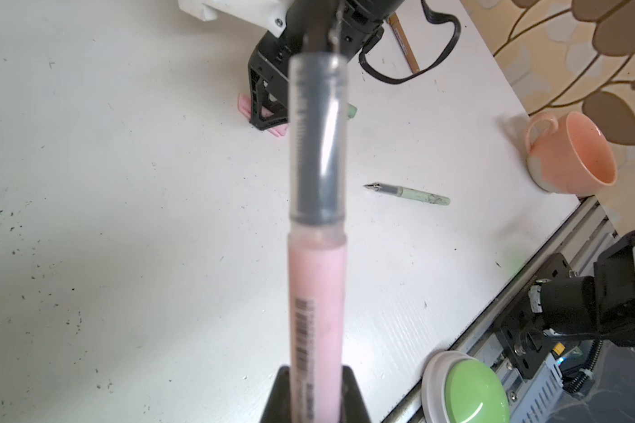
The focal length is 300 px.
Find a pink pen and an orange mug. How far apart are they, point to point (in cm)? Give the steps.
Pink pen: at (317, 70), depth ≈ 4.8 cm
Orange mug: at (571, 157), depth ≈ 43.7 cm
Difference across the image ≈ 37.2 cm
Depth difference = 43.7 − 4.8 = 38.9 cm
Distance = √(difference across the image² + depth difference²) = √(37.2² + 38.9²) = 53.8 cm
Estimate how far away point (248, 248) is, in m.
0.275
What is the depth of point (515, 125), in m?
0.533
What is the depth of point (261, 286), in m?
0.270
